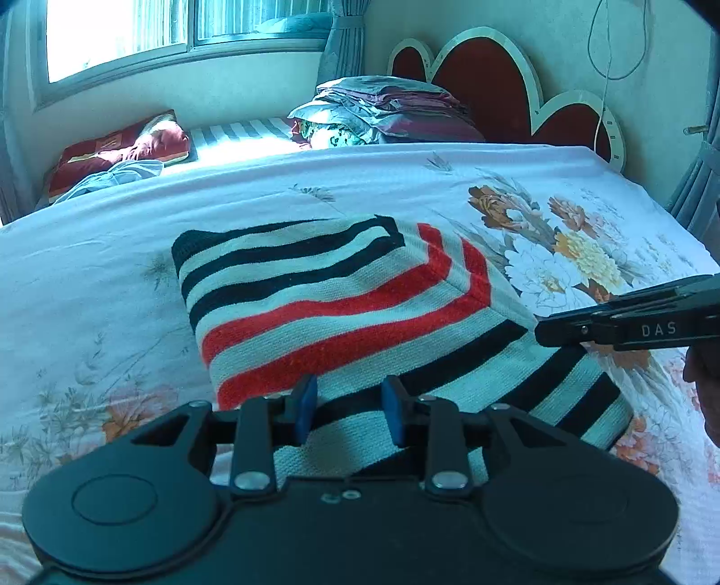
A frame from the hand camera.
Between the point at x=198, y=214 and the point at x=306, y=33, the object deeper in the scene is the point at x=306, y=33.
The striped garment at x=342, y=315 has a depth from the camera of 207mm.
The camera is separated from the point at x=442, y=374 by 181mm.
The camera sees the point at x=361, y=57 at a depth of 1473mm.
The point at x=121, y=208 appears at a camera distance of 334mm.
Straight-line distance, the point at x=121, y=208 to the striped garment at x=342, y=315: 336mm.
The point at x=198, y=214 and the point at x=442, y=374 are 301mm apart.
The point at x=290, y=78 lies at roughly 1474mm from the camera.
